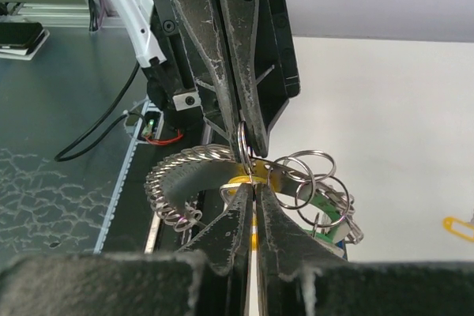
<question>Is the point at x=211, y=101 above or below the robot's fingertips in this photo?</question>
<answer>above</answer>
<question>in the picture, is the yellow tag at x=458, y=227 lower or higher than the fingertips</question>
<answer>lower</answer>
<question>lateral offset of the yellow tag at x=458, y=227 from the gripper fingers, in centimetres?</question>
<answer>28.2 cm to the right</answer>
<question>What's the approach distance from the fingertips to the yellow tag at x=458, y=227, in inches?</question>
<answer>5.2 in</answer>
